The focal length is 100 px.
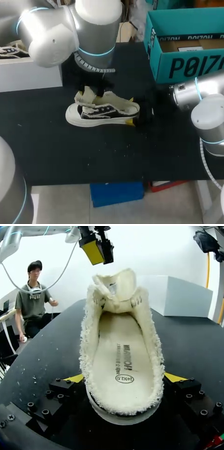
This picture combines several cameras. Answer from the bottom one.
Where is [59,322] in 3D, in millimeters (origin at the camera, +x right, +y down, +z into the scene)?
(-174, -51, 311)

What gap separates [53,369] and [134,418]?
0.434 ft

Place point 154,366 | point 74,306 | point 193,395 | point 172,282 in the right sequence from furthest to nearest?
point 74,306
point 172,282
point 154,366
point 193,395

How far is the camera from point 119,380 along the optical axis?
9.0 centimetres

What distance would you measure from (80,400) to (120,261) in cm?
146.3

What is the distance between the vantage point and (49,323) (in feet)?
1.012

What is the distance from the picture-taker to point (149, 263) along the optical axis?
107.4 cm

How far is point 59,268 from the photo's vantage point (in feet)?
3.632

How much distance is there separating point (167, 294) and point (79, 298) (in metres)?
1.307

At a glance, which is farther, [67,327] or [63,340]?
[67,327]

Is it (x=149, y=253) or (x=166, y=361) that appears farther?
(x=149, y=253)

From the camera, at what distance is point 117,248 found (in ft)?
3.237

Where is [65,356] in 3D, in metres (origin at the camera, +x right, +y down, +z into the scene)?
(-0.081, 0.031, 0.164)

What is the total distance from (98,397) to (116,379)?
0.088 ft

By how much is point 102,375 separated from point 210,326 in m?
0.409

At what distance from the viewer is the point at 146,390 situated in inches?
2.99

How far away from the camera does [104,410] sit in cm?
6.6

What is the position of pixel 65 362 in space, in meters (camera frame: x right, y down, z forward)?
(-0.076, 0.038, 0.153)

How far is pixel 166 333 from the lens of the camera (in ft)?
0.724

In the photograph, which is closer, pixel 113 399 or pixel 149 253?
pixel 113 399

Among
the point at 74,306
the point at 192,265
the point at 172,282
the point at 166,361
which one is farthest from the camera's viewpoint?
the point at 192,265

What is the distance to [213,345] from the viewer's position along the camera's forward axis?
0.159 metres

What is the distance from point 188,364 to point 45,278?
1.841m
